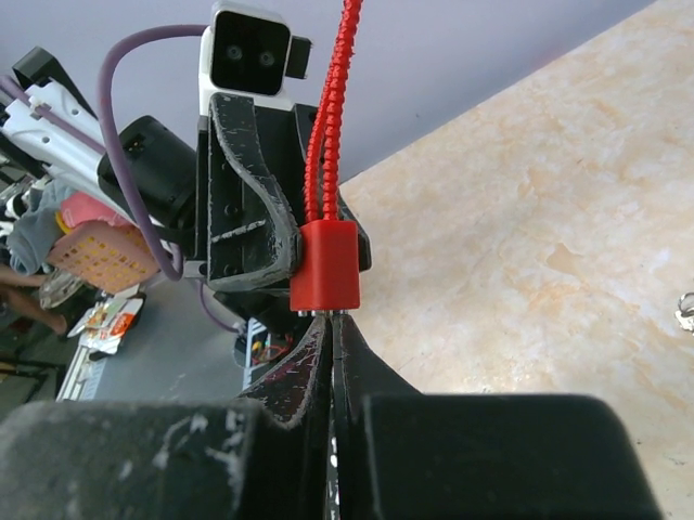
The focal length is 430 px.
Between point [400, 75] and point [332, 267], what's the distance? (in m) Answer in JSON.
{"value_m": 0.613}
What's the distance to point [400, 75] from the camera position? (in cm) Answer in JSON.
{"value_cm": 66.7}
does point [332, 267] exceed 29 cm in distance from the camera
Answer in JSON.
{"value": false}
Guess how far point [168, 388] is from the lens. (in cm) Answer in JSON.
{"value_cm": 62.5}
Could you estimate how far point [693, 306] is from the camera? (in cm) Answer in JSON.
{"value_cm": 33.1}
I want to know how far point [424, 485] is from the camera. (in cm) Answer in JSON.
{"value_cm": 3.0}
